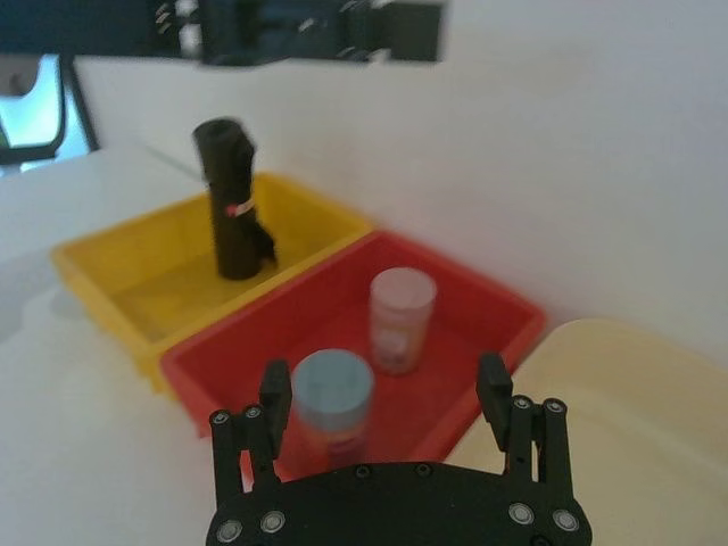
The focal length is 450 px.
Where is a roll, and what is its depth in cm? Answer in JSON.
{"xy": [231, 193], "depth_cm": 40.4}
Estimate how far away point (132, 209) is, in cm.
56.6
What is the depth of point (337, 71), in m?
0.422
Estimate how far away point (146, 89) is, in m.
0.644
